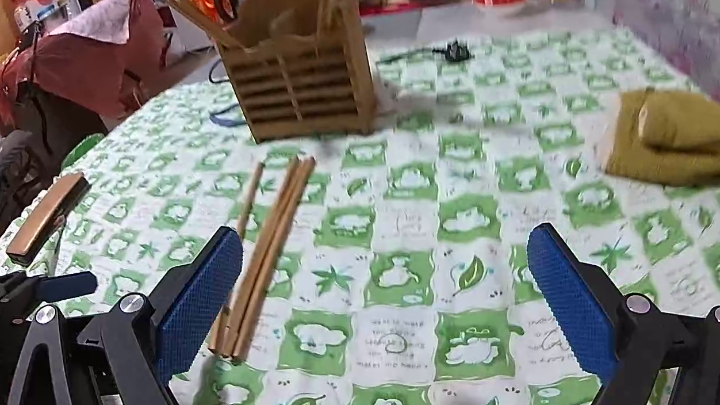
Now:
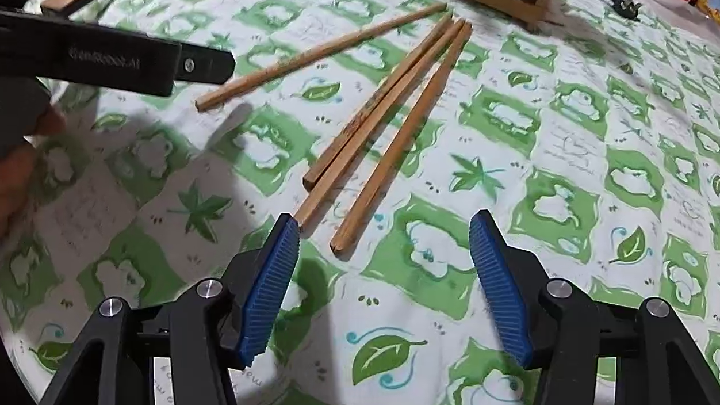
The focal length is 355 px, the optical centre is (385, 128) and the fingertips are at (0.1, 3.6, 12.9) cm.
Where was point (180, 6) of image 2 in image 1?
[111, 228]
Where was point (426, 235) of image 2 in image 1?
[307, 331]
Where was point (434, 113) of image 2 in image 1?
[295, 246]
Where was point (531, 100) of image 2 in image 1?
[367, 199]
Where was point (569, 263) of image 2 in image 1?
[416, 311]
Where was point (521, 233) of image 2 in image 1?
[372, 305]
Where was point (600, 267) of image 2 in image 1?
[444, 302]
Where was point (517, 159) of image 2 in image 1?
[361, 253]
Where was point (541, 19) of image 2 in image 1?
[373, 117]
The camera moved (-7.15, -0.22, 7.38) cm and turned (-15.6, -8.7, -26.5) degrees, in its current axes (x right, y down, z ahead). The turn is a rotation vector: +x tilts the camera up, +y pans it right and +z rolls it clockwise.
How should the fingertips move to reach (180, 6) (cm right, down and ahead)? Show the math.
Same point in image 1: (111, 228)
Lens distortion: too large to triangulate
Estimated depth ≈ 25.7 cm
Right of the camera ≈ -17.8 cm
Down from the camera ≈ -10.6 cm
Offset = (right, down, depth) - fingertips = (-17.8, -10.6, 25.7) - (0.1, 3.6, 12.9) = (-17.9, -14.2, 12.8) cm
Would closing now pinch that exact spot? no
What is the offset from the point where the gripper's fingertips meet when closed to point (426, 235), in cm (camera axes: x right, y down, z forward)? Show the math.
Same point in image 1: (307, 331)
Lens distortion: too large to triangulate
Estimated depth ≈ 14.1 cm
Right of the camera ≈ 1.7 cm
Down from the camera ≈ 4.4 cm
Offset = (right, down, depth) - fingertips = (1.7, 4.4, 14.1) - (0.1, 3.6, 12.9) = (1.6, 0.8, 1.2) cm
Would closing now pinch that exact spot? maybe
